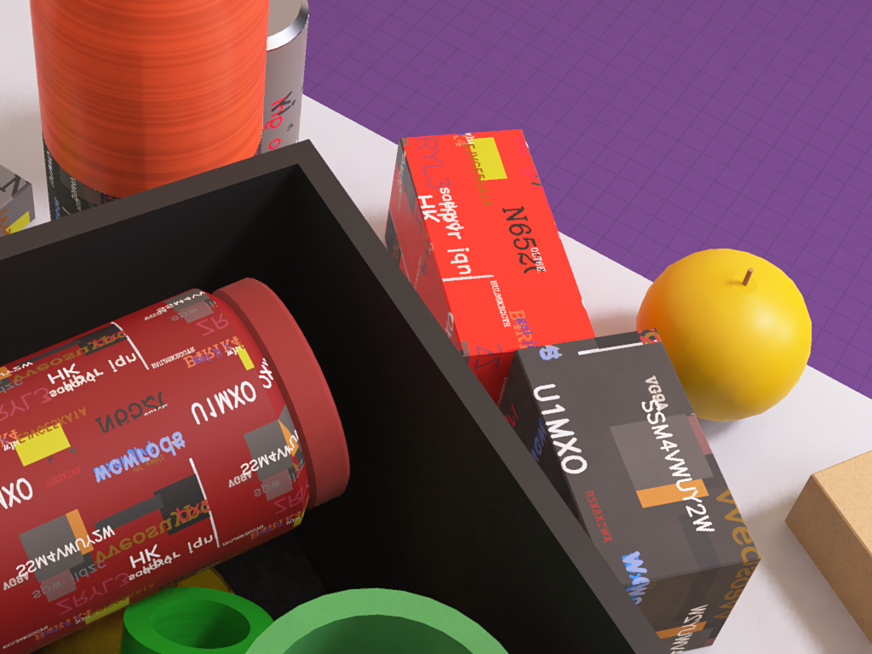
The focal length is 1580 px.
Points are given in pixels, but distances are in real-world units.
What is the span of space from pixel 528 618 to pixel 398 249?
0.323m

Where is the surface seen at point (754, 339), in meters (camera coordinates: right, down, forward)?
(0.145, 0.006, 0.722)

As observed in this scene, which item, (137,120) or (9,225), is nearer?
(137,120)

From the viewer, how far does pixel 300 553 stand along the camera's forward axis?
27.55 inches

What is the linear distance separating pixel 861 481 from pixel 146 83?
1.201 feet

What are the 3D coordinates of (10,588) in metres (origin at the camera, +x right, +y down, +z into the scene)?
(-0.123, 0.076, 0.459)

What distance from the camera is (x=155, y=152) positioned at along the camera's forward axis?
1.947 feet

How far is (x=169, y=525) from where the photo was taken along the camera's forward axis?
18.76 inches

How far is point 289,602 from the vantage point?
0.684 meters

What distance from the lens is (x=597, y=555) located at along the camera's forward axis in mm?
464

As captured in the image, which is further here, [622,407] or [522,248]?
[522,248]

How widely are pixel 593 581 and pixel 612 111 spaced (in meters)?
1.581

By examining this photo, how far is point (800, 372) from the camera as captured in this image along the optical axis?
74.6cm

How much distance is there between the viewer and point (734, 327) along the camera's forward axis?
0.722m

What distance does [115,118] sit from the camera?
58.0 cm

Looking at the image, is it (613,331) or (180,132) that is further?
(613,331)

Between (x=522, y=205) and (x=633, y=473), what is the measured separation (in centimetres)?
15.6
